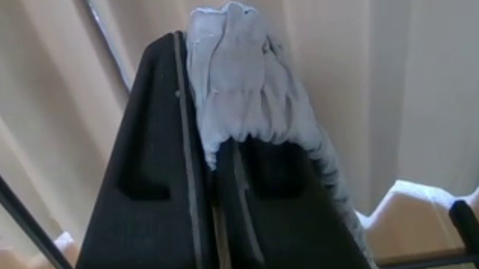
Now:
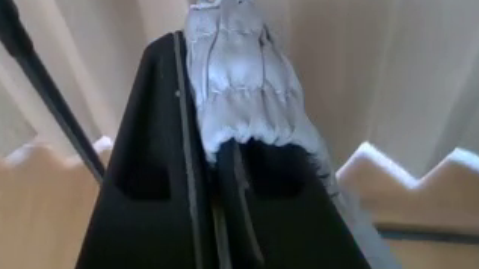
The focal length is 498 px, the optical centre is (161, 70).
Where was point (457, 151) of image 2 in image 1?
[398, 183]
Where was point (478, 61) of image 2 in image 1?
[376, 88]
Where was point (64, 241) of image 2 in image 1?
out of view
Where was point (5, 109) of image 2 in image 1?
out of view
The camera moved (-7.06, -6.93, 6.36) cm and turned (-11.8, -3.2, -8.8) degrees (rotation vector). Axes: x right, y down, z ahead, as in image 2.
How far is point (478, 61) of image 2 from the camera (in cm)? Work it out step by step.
Same point in image 1: (376, 88)
Lens distortion: small
Corrected for the turn = (376, 88) rotated by (11.8, 3.2, 8.8) degrees = (414, 20)
Disparity in x = 414 - 478 = -64 px
Pixels from centre = 414 - 161 = 253 px
Depth = (focal length * move right - pixels from centre * move ahead) / disparity = (498 * (-7.06) - 253 * 6.36) / (-64) = (-3515.88 - 1609.08) / (-64) = -5124.96 / (-64) = 80.1 cm
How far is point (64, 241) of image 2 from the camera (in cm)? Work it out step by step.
Same point in image 1: out of view, so can't triangulate
Depth: about 120.2 cm
